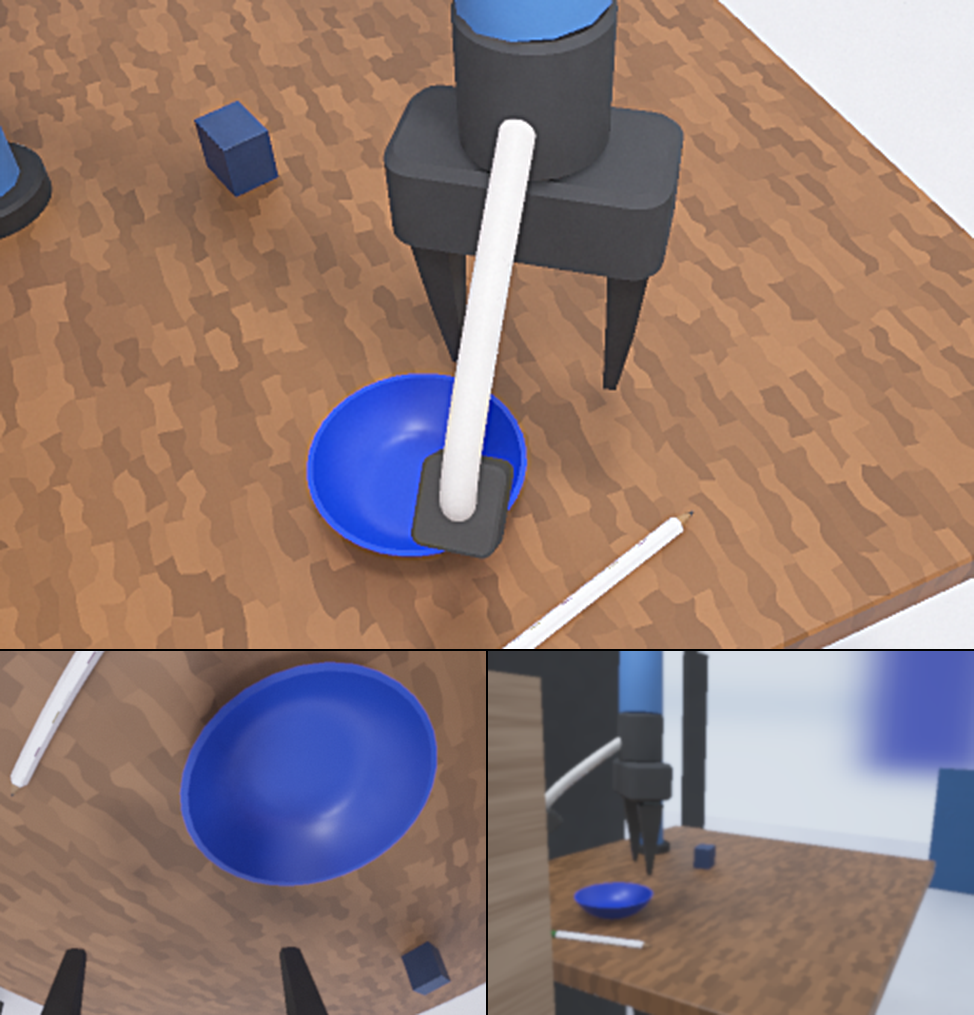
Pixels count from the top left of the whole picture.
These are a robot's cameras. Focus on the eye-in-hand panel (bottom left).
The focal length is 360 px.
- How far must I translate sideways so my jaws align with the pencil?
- left 38 millimetres
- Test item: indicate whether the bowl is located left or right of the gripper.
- right
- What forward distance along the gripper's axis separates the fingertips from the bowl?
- 81 millimetres
